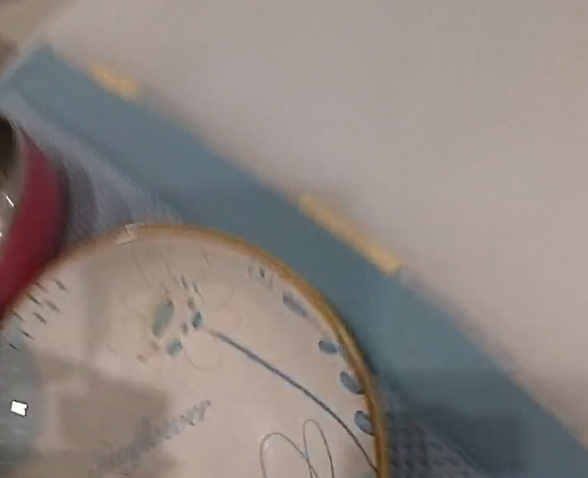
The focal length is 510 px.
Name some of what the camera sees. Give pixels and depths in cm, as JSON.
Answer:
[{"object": "white table", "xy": [573, 116], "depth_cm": 21.7}]

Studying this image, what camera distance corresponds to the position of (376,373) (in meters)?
0.187

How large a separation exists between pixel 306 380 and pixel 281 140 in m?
0.117

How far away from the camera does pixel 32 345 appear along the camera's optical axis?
21.5cm

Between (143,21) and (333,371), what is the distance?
27.2 centimetres

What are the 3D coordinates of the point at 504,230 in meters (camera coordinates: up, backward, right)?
(0.007, -0.202, 0.088)

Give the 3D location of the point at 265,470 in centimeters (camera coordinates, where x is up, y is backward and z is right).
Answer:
(-8.9, -18.4, -1.2)

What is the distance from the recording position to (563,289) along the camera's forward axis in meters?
0.187

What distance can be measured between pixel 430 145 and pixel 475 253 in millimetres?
56

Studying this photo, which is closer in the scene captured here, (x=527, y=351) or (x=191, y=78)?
(x=527, y=351)

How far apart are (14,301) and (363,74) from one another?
0.202 metres

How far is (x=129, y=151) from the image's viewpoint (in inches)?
10.26

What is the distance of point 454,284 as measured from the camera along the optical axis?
198 mm

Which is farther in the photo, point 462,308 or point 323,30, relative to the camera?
point 323,30

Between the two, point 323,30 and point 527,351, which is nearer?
point 527,351

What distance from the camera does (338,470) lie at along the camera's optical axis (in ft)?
0.582

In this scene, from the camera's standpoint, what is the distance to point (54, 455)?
208 mm

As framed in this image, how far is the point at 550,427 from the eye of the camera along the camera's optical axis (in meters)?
0.164
